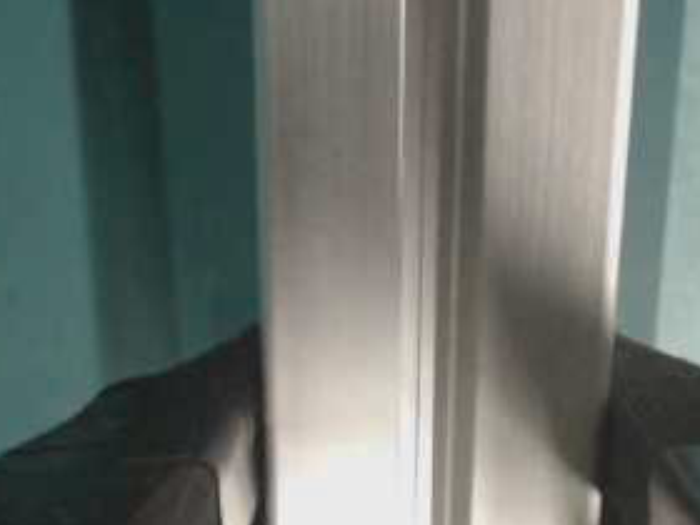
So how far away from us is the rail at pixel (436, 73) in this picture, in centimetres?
approximately 12.7 centimetres
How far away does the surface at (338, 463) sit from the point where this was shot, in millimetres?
approximately 134 millimetres
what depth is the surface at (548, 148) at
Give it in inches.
approximately 5.0 inches
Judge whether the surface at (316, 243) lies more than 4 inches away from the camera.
yes
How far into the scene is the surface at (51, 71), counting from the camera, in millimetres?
approximately 220 millimetres
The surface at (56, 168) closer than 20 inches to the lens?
yes
